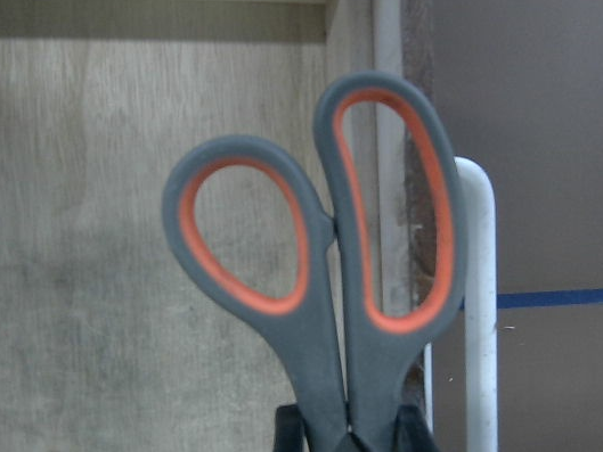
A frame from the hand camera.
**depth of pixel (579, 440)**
Estimated at 354 mm.

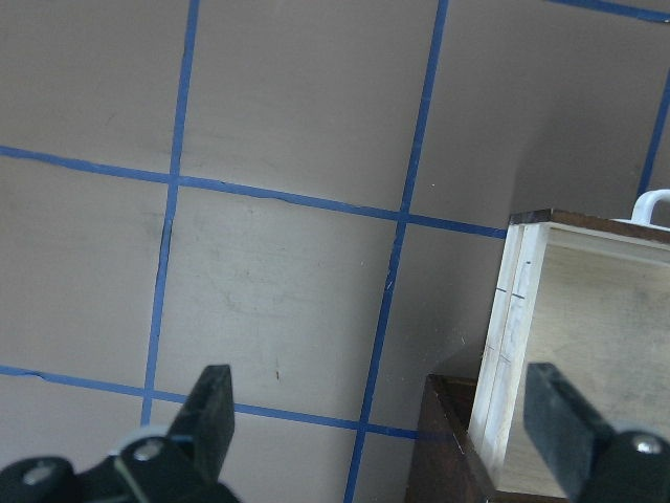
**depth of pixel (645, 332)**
Estimated at 411 mm.

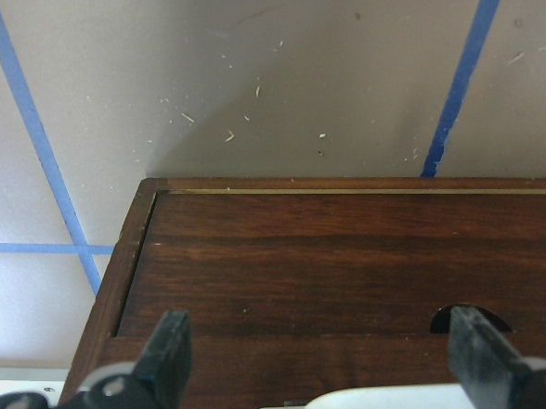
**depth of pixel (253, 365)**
Estimated at 185 mm.

